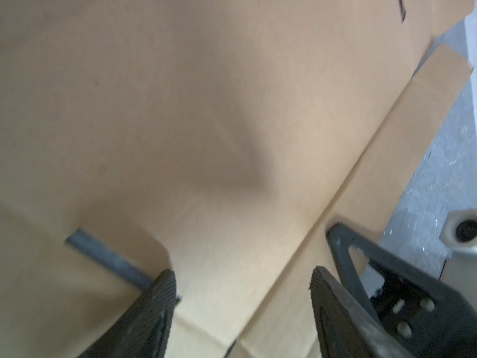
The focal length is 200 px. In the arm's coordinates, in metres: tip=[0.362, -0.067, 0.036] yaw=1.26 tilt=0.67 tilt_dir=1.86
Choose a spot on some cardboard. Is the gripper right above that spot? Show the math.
Cardboard: at (174, 123)
Going straight down, the gripper lands at: (219, 260)
Error right in the image ≈ -0.021 m
Error up in the image ≈ 0.069 m
Image right, in the arm's axes = (cos(yaw), sin(yaw)) = (cos(1.26), sin(1.26)) = (0.306, 0.952)
Image up, in the arm's axes = (-sin(yaw), cos(yaw)) = (-0.952, 0.306)
Move = error right × image right + error up × image up = -0.021 × (0.306, 0.952) + 0.069 × (-0.952, 0.306) = (-0.072, 0.001) m
New position = tip + move = (0.362, -0.067) + (-0.072, 0.001) = (0.290, -0.066) m
Distance to move = √((-0.072)² + 0.001²) = 0.072 m
Lined up (within 0.02 m)? 0.072 ≥ 0.02, so no
